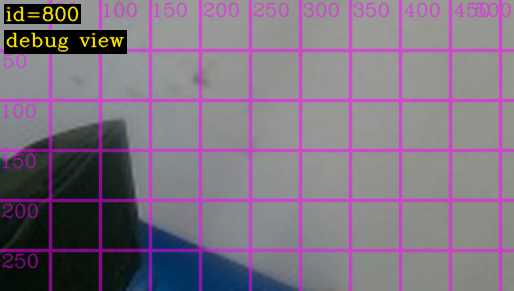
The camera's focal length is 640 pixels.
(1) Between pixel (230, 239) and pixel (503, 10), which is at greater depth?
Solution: pixel (230, 239)
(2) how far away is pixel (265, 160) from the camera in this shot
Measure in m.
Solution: 0.326 m
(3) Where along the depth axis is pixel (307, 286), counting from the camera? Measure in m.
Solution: 0.340 m
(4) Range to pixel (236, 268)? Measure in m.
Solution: 0.334 m
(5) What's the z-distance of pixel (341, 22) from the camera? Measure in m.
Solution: 0.304 m
